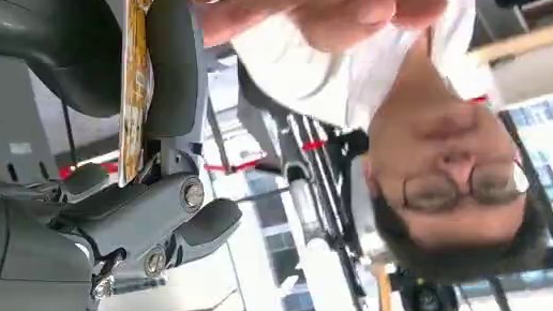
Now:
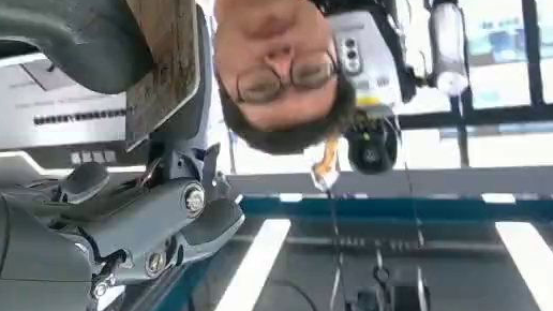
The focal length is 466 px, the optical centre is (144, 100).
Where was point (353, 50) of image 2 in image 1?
hidden
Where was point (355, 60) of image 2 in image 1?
hidden
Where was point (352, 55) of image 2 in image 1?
hidden
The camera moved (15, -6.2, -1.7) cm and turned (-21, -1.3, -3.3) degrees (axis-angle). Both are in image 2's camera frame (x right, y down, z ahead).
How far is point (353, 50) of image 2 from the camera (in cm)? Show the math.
In image 1: hidden, so can't triangulate
Estimated depth ≈ 161.1 cm
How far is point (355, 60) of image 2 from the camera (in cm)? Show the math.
In image 1: hidden, so can't triangulate
Estimated depth ≈ 160.9 cm
